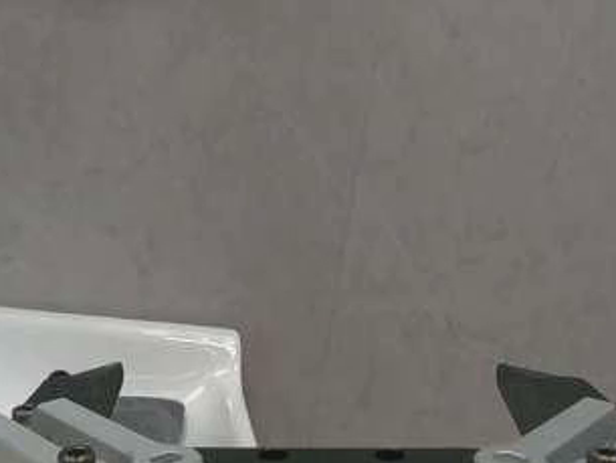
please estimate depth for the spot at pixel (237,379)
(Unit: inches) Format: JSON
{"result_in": 22.5}

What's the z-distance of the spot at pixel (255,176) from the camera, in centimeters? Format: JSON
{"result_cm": 59.4}

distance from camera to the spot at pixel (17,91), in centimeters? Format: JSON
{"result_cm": 53.9}

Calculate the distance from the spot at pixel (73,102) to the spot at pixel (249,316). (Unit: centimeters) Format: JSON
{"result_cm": 21.3}

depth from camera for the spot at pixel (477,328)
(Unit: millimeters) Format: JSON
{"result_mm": 667}

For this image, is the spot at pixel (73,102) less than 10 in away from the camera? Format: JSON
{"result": false}

